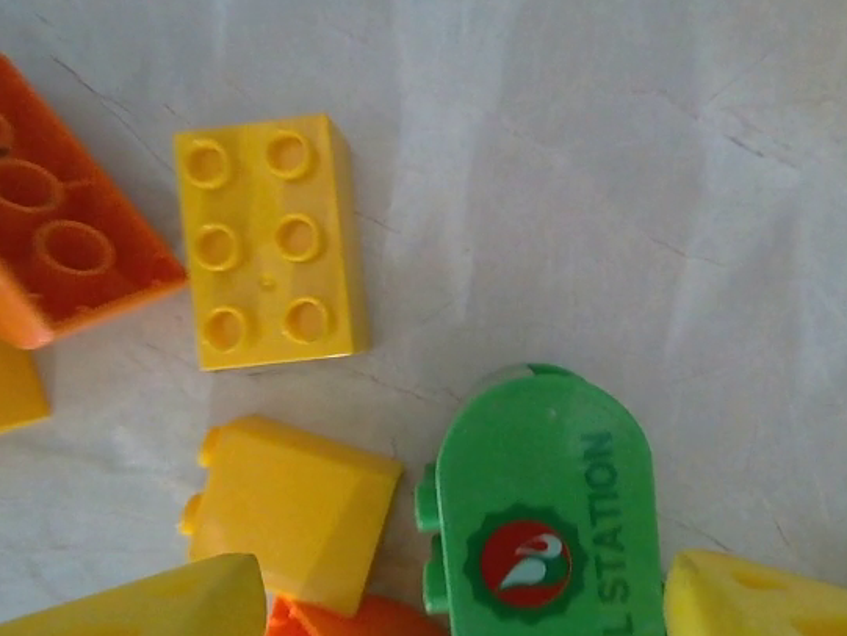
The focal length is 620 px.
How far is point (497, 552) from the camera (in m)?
0.108
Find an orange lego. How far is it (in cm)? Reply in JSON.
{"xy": [58, 256], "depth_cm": 12.0}
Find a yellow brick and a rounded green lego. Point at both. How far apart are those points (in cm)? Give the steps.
Yellow brick: at (263, 187), depth: about 12.0 cm
Rounded green lego: at (545, 491), depth: about 10.8 cm
Offset in the image plane: about 7.8 cm
Depth offset = 12.0 - 10.8 = 1.2 cm
Straight-line distance = sqrt(offset in the image plane^2 + depth offset^2) = sqrt(7.8^2 + 1.2^2) = 7.9 cm
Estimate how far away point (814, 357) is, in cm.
13.5
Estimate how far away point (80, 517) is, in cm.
14.6
